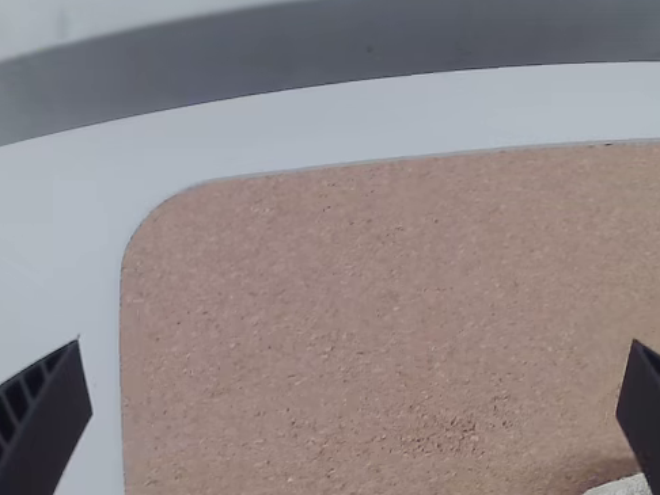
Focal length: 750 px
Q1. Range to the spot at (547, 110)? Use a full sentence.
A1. The distance from the camera to the spot at (547, 110) is 331mm.

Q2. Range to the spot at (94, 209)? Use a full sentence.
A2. The distance from the camera to the spot at (94, 209) is 326mm.

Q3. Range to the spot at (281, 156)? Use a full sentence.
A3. The distance from the camera to the spot at (281, 156) is 329mm.

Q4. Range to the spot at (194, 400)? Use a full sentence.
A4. The distance from the camera to the spot at (194, 400) is 284mm.

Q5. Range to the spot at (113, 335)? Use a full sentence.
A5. The distance from the camera to the spot at (113, 335) is 299mm.

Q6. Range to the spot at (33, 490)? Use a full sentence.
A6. The distance from the camera to the spot at (33, 490) is 100mm.

